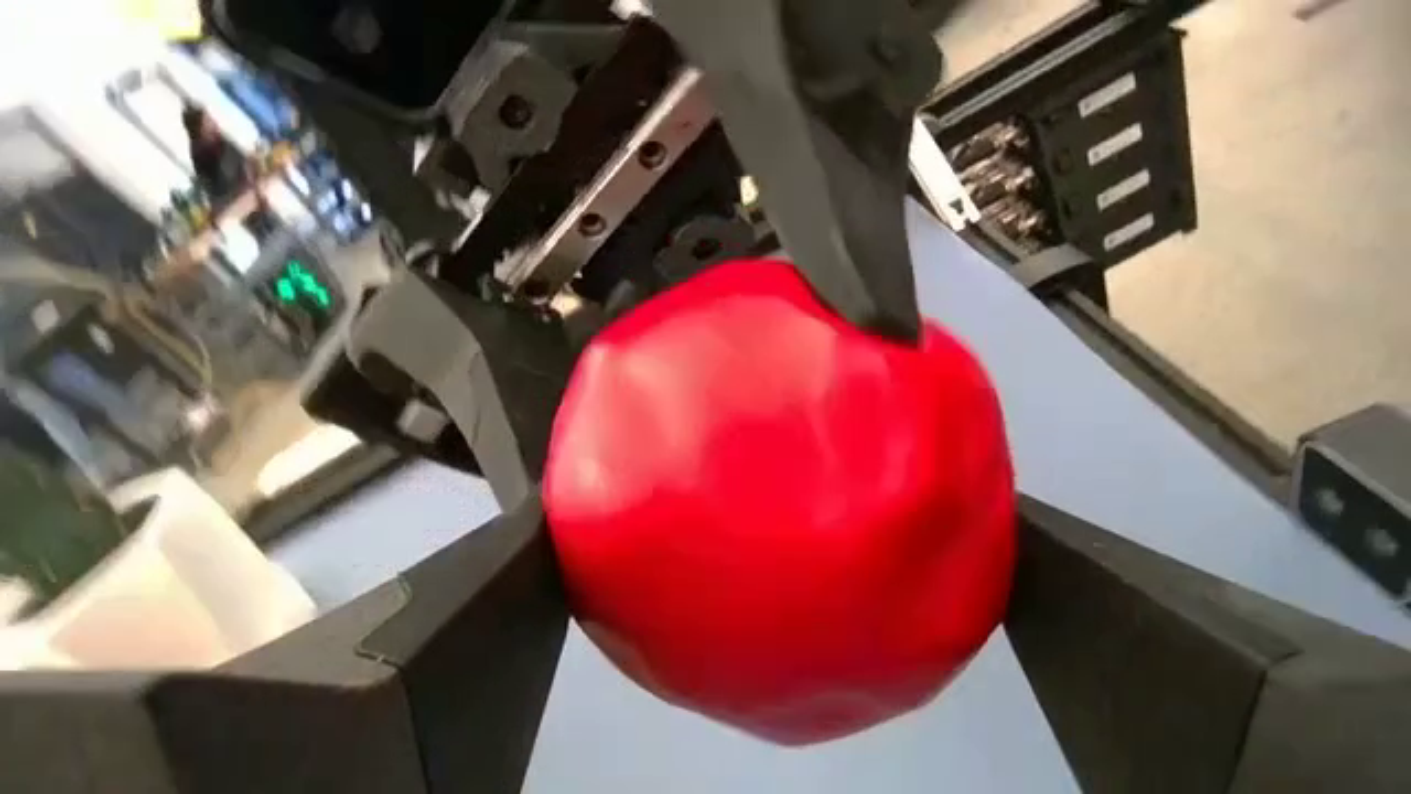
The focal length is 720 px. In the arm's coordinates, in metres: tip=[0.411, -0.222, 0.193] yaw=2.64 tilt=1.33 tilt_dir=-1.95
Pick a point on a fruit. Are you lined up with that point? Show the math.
Fruit: pixel (596, 552)
Where the gripper would land if lowered straight down: (777, 527)
Error right in the picture ≈ -0.015 m
Error up in the picture ≈ -0.018 m
Picture right, in the arm's axes = (cos(yaw), sin(yaw)) = (cos(2.64), sin(2.64)) = (-0.877, 0.481)
Picture up, in the arm's axes = (-sin(yaw), cos(yaw)) = (-0.481, -0.877)
Move = error right × picture right + error up × picture up = -0.015 × (-0.877, 0.481) + (-0.018) × (-0.481, -0.877) = (0.022, 0.009) m
Goal = tip + move = (0.411, -0.222) + (0.022, 0.009) = (0.433, -0.213) m
Length of the move = √(0.022² + 0.009²) = 0.024 m
Lined up (within 0.02 m)? 0.024 ≥ 0.02, so no
